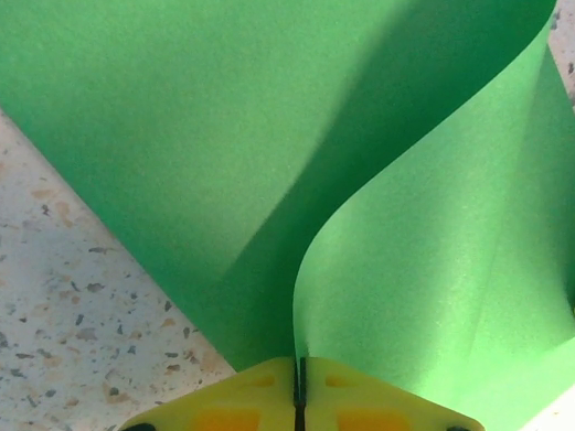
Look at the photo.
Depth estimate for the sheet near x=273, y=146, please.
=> 8.4 cm.
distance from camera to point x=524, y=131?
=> 9.8 cm.
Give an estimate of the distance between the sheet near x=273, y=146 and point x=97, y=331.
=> 5.1 cm.
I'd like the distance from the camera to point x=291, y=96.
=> 8.3 cm.
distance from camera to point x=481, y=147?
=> 9.2 cm.
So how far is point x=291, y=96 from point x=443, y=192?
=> 3.8 cm.
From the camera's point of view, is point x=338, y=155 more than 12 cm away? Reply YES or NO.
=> NO.
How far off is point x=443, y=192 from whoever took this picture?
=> 9.1 cm.
